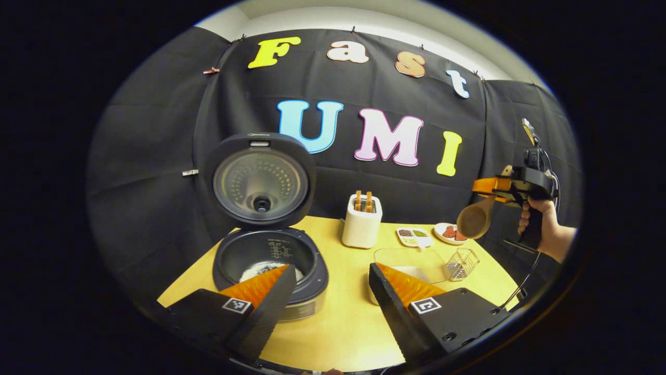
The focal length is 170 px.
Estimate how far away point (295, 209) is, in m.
0.39
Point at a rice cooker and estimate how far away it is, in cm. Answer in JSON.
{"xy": [270, 260], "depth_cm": 40.0}
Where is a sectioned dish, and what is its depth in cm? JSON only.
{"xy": [413, 237], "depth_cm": 64.7}
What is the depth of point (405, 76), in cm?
67.1
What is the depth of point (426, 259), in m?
0.50
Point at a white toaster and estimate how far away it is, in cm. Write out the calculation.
Position in the image: (361, 226)
Edge pixels: (345, 216), (380, 223)
Size in the image = √((380 − 345)² + (223 − 216)²) = 36 px
True size ≈ 11.9 cm
Depth = focal length × true size ÷ size in the image = 170 × 11.9 ÷ 36 = 56.2 cm
